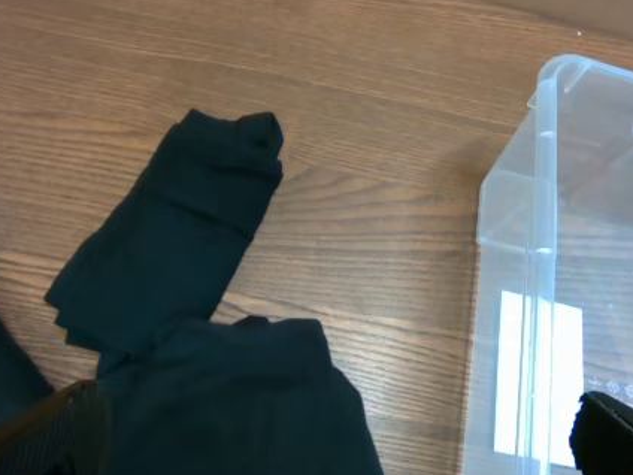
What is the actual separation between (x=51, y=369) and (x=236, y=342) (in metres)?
0.13

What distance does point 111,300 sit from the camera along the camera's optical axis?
12.66 inches

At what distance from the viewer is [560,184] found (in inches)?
16.39

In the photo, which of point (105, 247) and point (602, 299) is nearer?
point (105, 247)

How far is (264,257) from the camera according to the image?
38.4 centimetres

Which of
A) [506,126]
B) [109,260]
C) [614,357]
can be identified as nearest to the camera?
[109,260]

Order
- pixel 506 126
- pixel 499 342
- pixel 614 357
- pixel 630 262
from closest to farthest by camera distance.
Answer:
pixel 499 342, pixel 614 357, pixel 630 262, pixel 506 126

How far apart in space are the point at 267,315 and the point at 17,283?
0.18m

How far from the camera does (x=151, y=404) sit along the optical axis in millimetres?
293

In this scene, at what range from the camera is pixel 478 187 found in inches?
17.05

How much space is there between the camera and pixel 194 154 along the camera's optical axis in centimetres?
35.7

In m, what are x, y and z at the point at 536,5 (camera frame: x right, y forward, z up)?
(0.244, 0.523, 0.258)

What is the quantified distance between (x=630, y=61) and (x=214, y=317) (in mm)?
524

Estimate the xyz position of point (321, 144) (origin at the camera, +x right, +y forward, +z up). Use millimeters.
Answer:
(5, 430, 83)

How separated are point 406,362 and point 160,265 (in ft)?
0.63

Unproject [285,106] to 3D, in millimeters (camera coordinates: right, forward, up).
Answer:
(-27, 441, 118)

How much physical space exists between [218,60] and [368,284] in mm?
248

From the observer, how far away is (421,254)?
40.1 centimetres

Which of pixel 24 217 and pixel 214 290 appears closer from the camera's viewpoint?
pixel 214 290

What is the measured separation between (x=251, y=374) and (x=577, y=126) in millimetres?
298

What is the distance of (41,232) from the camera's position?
36.9 centimetres

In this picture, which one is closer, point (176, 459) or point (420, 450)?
point (176, 459)

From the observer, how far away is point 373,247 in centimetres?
39.9
